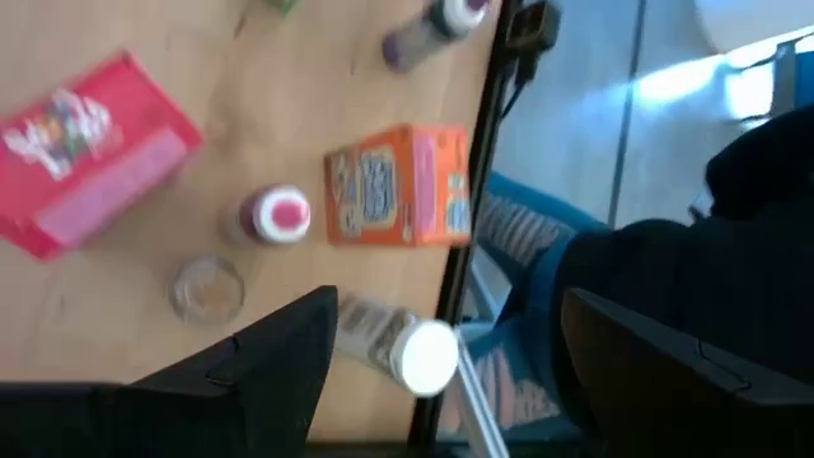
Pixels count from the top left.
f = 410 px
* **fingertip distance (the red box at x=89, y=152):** 5.5in
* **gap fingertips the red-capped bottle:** 5.1in
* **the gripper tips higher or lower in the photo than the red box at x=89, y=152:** Lower
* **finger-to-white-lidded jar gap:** 5.8in
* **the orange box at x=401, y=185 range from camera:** 9.4in
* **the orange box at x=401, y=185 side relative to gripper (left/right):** Left
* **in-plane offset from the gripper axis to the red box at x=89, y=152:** Left by 4.9in, then up by 1.3in
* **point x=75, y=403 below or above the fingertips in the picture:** Below
